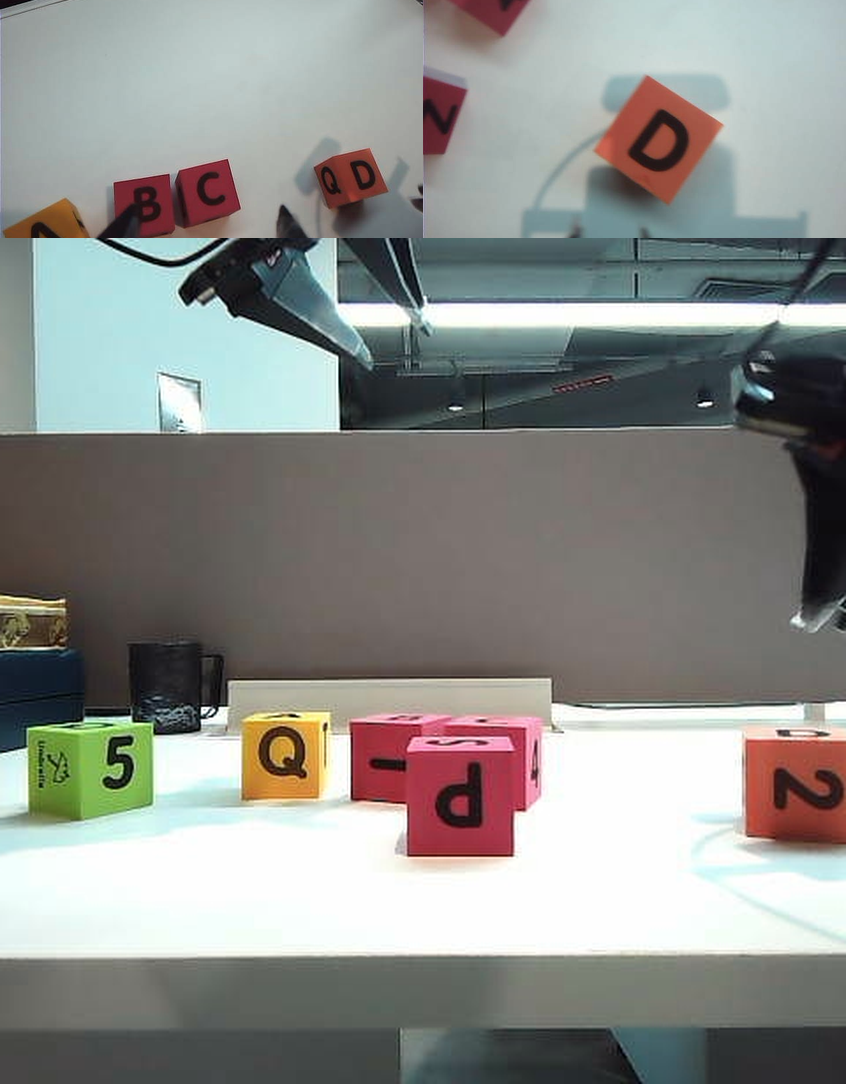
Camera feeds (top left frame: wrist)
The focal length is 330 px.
<question>The orange-red cube at 351,177: how wide? Roughly is fine.</question>
<answer>It's about 7 cm across.</answer>
<question>Can you tell how far the orange-red cube at 351,177 is from the camera? Roughly is fine.</question>
<answer>Depth: 36 cm.</answer>
<question>Give me the range from the camera to the yellow-orange cube at 45,237. Roughly is fine.</question>
<answer>Roughly 27 cm.</answer>
<question>Let me check the distance from the orange-red cube at 351,177 to the yellow-orange cube at 45,237. Roughly is fine.</question>
<answer>30 cm</answer>
